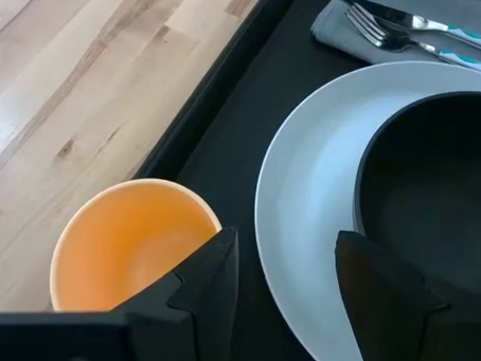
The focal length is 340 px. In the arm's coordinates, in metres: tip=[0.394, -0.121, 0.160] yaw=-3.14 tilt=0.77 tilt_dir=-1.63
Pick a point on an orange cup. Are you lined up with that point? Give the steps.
Orange cup: pixel (126, 248)
Spot straight below the gripper: (257, 294)
Error right in the picture ≈ -0.093 m
Error up in the picture ≈ 0.027 m
Picture right, in the arm's axes = (cos(yaw), sin(yaw)) = (cos(-3.14), sin(-3.14)) = (-1.000, -0.002)
Picture up, in the arm's axes = (-sin(yaw), cos(yaw)) = (0.002, -1.000)
Move = error right × picture right + error up × picture up = -0.093 × (-1.000, -0.002) + 0.027 × (0.002, -1.000) = (0.093, -0.027) m
New position = tip + move = (0.394, -0.121) + (0.093, -0.027) = (0.487, -0.148) m
Distance to move = √(0.093² + (-0.027)²) = 0.097 m
Lined up (within 0.02 m)? 0.097 ≥ 0.02, so no
